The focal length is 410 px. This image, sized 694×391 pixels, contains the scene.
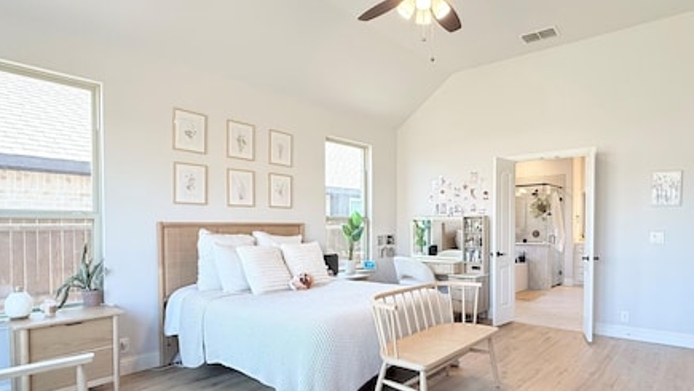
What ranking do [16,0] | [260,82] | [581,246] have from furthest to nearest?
1. [581,246]
2. [260,82]
3. [16,0]

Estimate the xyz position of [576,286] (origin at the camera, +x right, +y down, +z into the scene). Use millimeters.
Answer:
(4562, 1794, 7500)

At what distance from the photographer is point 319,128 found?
5.26 m

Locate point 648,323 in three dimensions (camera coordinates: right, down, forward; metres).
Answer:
(3.24, 1.36, 3.94)

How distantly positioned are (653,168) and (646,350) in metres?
1.89

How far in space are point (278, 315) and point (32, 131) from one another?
2.35m

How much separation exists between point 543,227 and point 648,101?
14.1 feet

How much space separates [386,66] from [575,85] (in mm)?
2222

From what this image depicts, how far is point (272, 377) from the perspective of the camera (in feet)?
8.39

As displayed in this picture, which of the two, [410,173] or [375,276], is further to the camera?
[410,173]

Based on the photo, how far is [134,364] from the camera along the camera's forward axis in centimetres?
361

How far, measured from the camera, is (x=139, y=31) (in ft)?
12.1

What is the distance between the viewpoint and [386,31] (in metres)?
4.63

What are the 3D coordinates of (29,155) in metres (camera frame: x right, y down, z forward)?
(-2.27, -0.27, 3.39)

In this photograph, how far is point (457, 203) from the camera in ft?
18.6

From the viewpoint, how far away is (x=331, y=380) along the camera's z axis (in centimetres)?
235

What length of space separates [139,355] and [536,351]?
3589 millimetres

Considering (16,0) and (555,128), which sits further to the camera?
(555,128)

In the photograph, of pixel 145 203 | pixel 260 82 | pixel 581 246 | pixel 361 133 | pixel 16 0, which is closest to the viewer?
pixel 16 0

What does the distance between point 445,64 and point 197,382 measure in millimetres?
4592

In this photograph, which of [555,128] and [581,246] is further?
[581,246]

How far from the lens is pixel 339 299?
3.06 meters

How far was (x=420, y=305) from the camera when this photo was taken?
3047 mm
